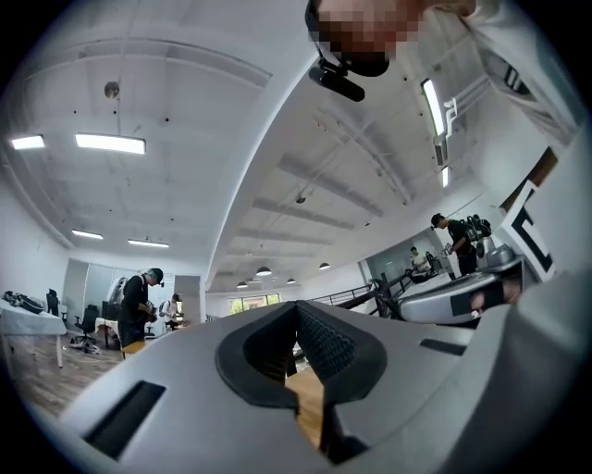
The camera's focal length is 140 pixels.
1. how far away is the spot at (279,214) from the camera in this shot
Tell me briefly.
Seen from the camera, the spot at (279,214) lies at a depth of 4.08 m.
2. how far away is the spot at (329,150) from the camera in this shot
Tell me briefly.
Seen from the camera, the spot at (329,150) lies at a depth of 2.54 m.
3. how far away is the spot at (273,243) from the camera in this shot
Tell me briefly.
Seen from the camera, the spot at (273,243) lies at a depth of 5.54 m.
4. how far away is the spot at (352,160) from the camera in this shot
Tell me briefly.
Seen from the camera, the spot at (352,160) lies at a depth of 2.84 m.
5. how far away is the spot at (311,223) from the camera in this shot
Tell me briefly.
Seen from the camera, the spot at (311,223) lies at a depth of 5.04 m.
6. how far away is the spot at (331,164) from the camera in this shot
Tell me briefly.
Seen from the camera, the spot at (331,164) lies at a depth of 2.87 m.
